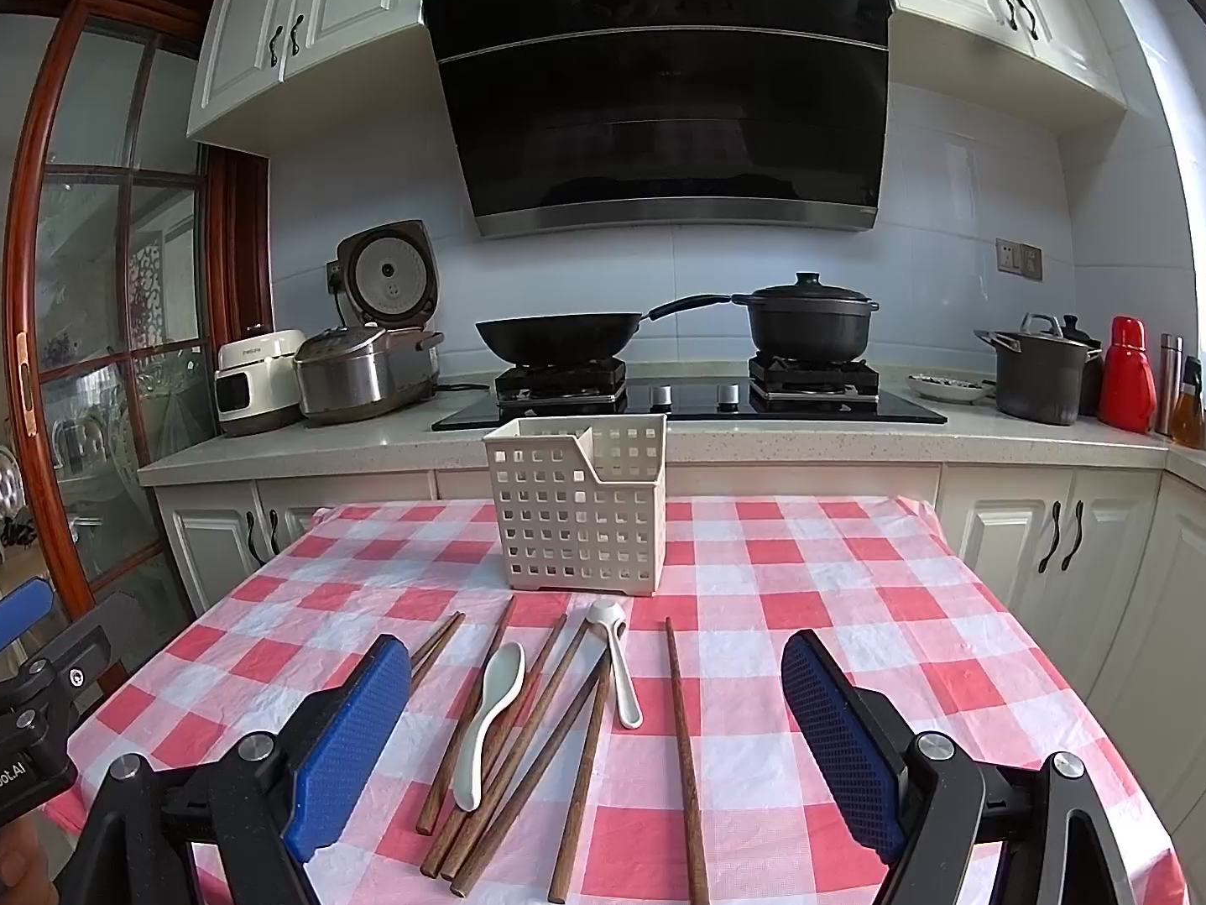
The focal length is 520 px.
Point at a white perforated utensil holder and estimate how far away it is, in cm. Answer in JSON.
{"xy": [576, 485], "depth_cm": 42.8}
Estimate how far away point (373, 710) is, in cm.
9.2
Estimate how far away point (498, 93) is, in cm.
78.1
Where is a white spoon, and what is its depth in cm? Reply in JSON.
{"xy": [502, 678], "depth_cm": 34.0}
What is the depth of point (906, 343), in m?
1.08
